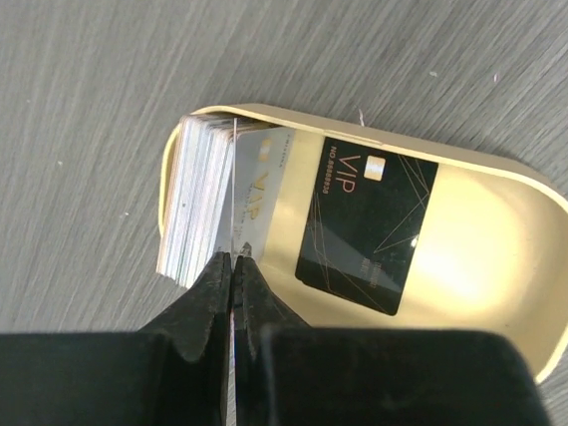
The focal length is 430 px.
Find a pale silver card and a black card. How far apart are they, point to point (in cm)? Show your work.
Pale silver card: pixel (256, 184), depth ≈ 21.4 cm
Black card: pixel (367, 226), depth ≈ 22.2 cm
Difference across the image ≈ 6.1 cm
Depth difference = 22.2 - 21.4 = 0.8 cm
Total distance = √(difference across the image² + depth difference²) = √(6.1² + 0.8²) = 6.2 cm
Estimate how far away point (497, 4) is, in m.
0.17
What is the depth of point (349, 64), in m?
0.21
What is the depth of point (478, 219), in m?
0.20
